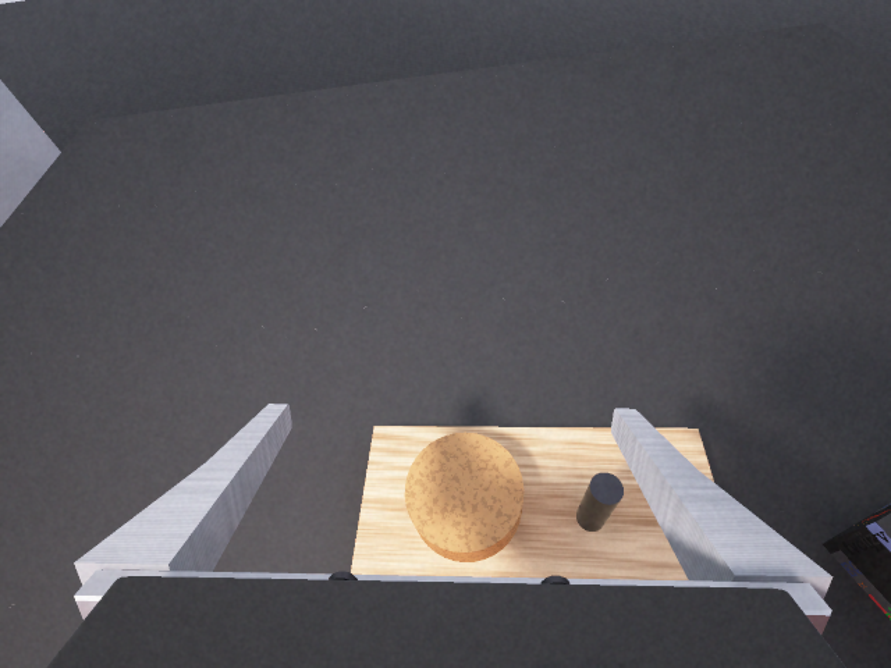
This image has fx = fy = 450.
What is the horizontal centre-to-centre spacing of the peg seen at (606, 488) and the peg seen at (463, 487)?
About 6 centimeters
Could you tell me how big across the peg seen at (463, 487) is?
About 5 centimeters
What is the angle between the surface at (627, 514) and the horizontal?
About 0°
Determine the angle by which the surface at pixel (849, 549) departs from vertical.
About 0°
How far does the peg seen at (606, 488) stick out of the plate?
About 4 centimeters
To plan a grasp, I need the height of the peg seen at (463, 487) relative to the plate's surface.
About 2 centimeters
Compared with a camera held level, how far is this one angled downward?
About 53°
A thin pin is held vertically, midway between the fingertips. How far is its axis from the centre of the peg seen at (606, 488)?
About 6 centimeters
